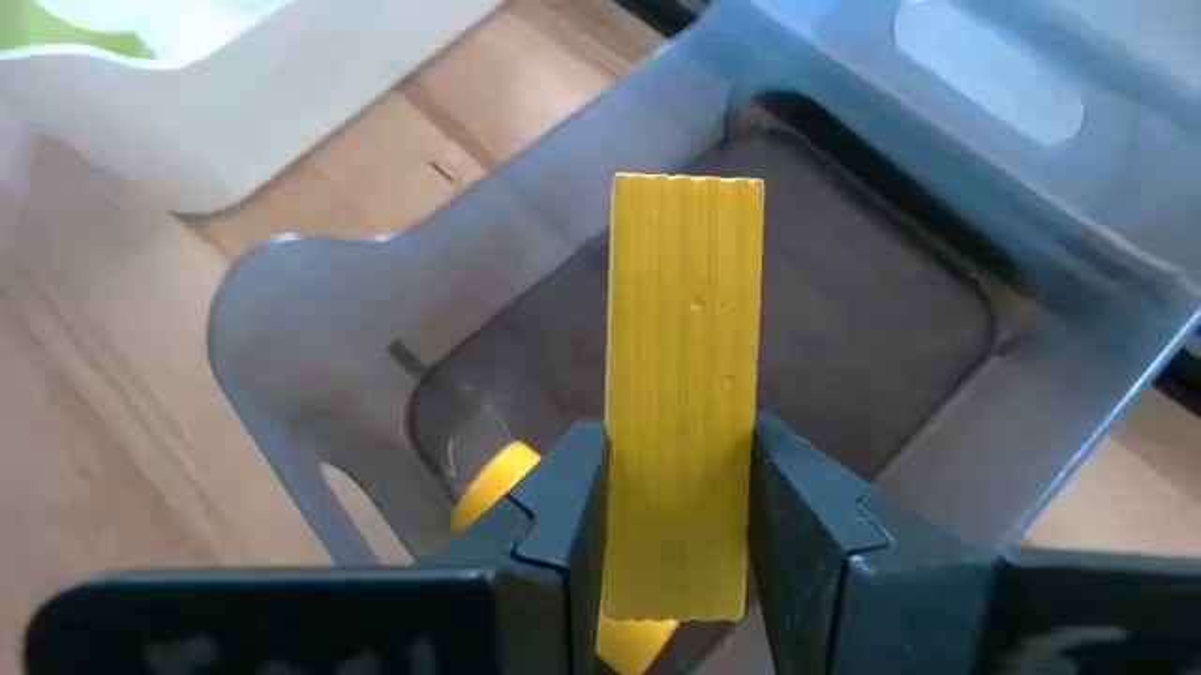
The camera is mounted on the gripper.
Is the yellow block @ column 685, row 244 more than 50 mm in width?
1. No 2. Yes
1. No
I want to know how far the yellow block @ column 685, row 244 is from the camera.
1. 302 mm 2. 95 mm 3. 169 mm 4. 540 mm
2. 95 mm
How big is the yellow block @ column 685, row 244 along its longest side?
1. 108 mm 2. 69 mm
2. 69 mm
